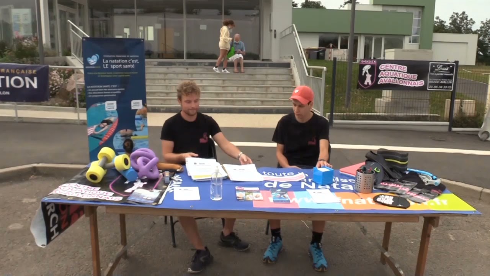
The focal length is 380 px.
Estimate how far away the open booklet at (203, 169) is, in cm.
308.6
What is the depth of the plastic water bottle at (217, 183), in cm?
267.4
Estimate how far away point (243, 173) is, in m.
3.09
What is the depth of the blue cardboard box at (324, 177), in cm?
292.2
